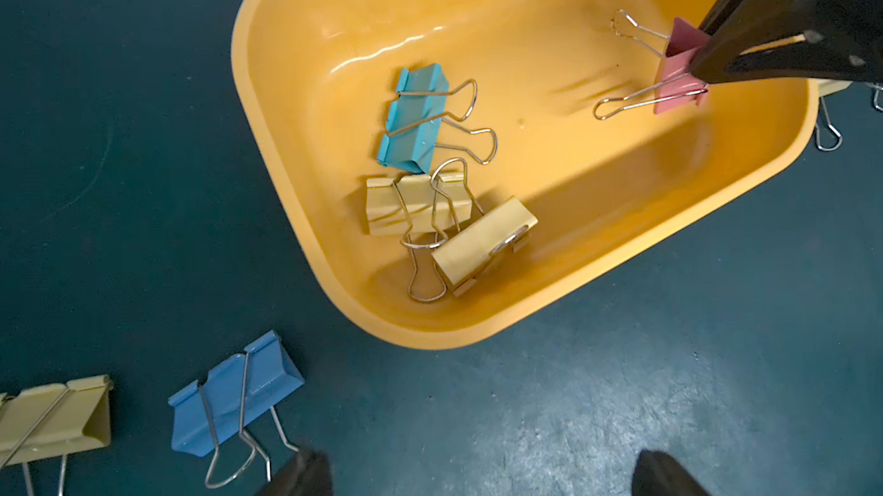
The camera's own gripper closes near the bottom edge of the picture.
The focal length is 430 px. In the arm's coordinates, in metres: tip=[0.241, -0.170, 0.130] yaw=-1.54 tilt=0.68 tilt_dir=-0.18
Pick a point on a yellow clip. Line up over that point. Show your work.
Yellow clip: at (30, 426)
Going straight down, the gripper lands at: (443, 392)
Error right in the image: about -0.168 m
Error up in the image: about -0.006 m
Image right, in the arm's axes = (cos(yaw), sin(yaw)) = (cos(-1.54), sin(-1.54)) = (0.031, -1.000)
Image up, in the arm's axes = (-sin(yaw), cos(yaw)) = (1.000, 0.031)
Move = error right * image right + error up * image up = -0.168 * (0.031, -1.000) + (-0.006) * (1.000, 0.031) = (-0.011, 0.168) m
New position = tip + move = (0.241, -0.170) + (-0.011, 0.168) = (0.230, -0.002) m
Distance to move = sqrt((-0.011)^2 + 0.168^2) = 0.168 m
Lined up already (within 0.02 m)? 0.168 >= 0.02, so no
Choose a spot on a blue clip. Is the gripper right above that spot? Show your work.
Blue clip: at (233, 401)
Going straight down, the gripper lands at: (443, 392)
Error right in the image: about -0.092 m
Error up in the image: about 0.001 m
Image right, in the arm's axes = (cos(yaw), sin(yaw)) = (cos(-1.54), sin(-1.54)) = (0.031, -1.000)
Image up, in the arm's axes = (-sin(yaw), cos(yaw)) = (1.000, 0.031)
Move = error right * image right + error up * image up = -0.092 * (0.031, -1.000) + 0.001 * (1.000, 0.031) = (-0.002, 0.092) m
New position = tip + move = (0.241, -0.170) + (-0.002, 0.092) = (0.239, -0.078) m
Distance to move = sqrt((-0.002)^2 + 0.092^2) = 0.092 m
Lined up (within 0.02 m)? 0.092 >= 0.02, so no
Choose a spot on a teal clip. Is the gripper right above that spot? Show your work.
Teal clip: at (413, 119)
Going straight down, the gripper lands at: (443, 392)
Error right in the image: about -0.017 m
Error up in the image: about 0.130 m
Image right, in the arm's axes = (cos(yaw), sin(yaw)) = (cos(-1.54), sin(-1.54)) = (0.031, -1.000)
Image up, in the arm's axes = (-sin(yaw), cos(yaw)) = (1.000, 0.031)
Move = error right * image right + error up * image up = -0.017 * (0.031, -1.000) + 0.130 * (1.000, 0.031) = (0.129, 0.021) m
New position = tip + move = (0.241, -0.170) + (0.129, 0.021) = (0.370, -0.149) m
Distance to move = sqrt(0.129^2 + 0.021^2) = 0.131 m
Lined up (within 0.02 m)? 0.131 >= 0.02, so no
